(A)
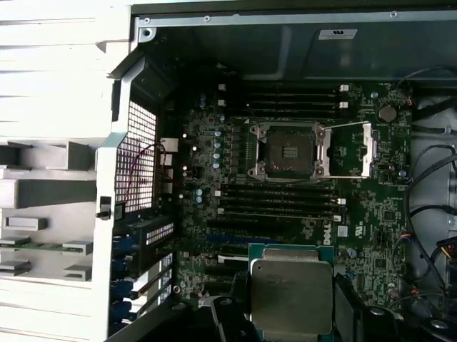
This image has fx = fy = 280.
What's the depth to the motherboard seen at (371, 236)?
33.5cm

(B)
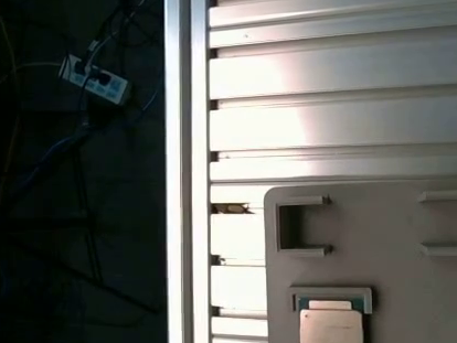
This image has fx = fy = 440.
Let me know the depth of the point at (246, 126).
32.8cm

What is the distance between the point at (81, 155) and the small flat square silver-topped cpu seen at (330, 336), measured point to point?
134.8cm

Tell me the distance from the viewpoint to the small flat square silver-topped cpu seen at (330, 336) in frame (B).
28.1cm

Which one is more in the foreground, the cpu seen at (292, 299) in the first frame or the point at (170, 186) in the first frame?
the cpu seen at (292, 299) in the first frame

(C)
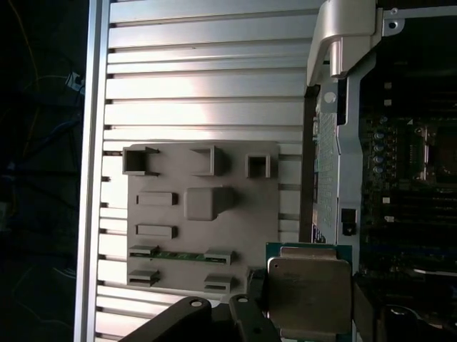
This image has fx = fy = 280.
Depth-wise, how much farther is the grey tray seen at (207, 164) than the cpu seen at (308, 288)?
23.5cm

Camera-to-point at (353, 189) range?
20.2cm

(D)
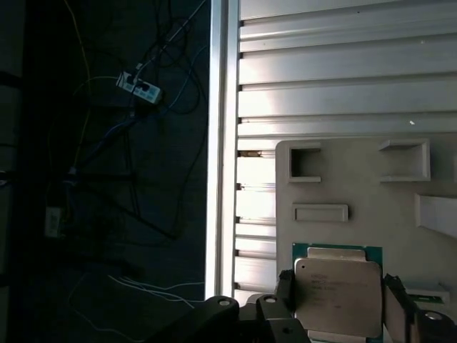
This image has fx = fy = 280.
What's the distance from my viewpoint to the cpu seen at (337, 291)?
14.5cm

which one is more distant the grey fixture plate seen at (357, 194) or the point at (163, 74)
the point at (163, 74)

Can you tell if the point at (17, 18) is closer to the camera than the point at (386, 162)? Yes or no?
no

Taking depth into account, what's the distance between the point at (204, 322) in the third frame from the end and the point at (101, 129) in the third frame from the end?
124.9cm

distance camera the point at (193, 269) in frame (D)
114.2cm

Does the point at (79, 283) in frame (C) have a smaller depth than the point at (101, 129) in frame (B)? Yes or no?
yes

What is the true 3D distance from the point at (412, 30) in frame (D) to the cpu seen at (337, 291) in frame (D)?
25.5cm

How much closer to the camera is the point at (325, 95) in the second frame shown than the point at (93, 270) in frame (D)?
97.5cm

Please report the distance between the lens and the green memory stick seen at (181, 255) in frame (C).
37.0cm

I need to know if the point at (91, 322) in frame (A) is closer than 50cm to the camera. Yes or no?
yes

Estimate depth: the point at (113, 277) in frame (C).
40.0cm

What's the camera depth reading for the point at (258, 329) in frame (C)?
8.6cm

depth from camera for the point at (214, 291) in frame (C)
35.6cm

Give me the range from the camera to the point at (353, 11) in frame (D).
27.6cm

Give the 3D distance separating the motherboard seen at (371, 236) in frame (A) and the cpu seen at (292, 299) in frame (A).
23.3cm

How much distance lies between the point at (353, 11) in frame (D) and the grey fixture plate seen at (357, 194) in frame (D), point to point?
17.9cm

